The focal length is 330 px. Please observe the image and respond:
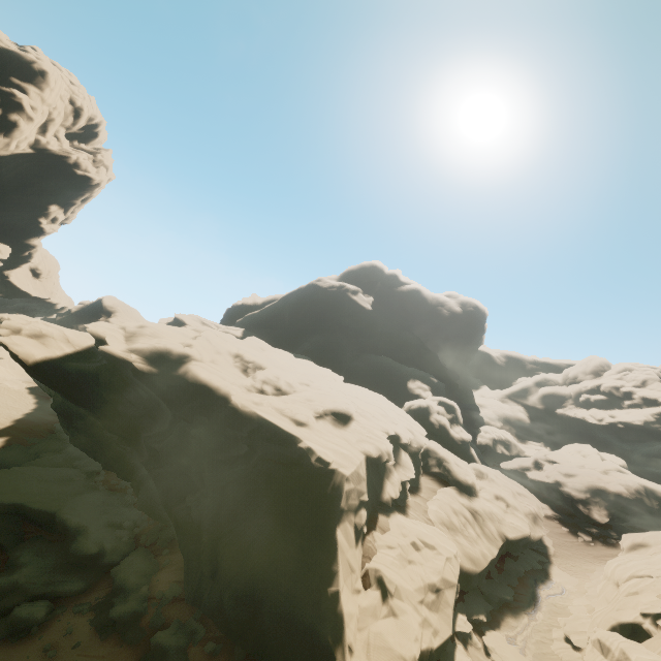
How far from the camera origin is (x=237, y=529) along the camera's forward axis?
1612cm

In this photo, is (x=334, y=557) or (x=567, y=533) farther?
(x=567, y=533)

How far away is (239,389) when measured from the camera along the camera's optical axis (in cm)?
2269

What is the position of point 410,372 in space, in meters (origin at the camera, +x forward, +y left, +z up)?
(52.59, -12.74, -6.66)

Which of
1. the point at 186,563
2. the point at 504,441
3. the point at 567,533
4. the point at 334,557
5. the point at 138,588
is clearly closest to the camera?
the point at 334,557

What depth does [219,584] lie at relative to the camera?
1495cm

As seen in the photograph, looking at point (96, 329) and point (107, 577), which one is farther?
point (96, 329)

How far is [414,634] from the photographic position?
14641 millimetres

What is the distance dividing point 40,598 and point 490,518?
30.5 metres

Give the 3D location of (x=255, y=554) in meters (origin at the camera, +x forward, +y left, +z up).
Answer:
(14.90, 3.38, -10.08)

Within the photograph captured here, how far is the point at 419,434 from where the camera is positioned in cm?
3102

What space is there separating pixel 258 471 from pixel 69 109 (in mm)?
64011

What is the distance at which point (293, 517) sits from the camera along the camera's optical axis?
54.4ft

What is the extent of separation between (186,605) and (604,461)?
1988 inches

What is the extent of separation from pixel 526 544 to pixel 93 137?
83.8 metres

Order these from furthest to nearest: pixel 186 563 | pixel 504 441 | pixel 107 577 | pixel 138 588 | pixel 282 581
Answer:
pixel 504 441 → pixel 107 577 → pixel 138 588 → pixel 186 563 → pixel 282 581

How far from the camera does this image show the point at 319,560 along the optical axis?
50.4 feet

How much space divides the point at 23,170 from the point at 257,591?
66.2 metres

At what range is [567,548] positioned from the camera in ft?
105

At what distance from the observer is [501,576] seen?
24547 millimetres

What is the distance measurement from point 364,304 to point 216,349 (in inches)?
1514

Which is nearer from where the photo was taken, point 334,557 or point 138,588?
point 334,557

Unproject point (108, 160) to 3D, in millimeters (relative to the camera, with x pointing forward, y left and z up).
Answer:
(59906, 40156, 30796)
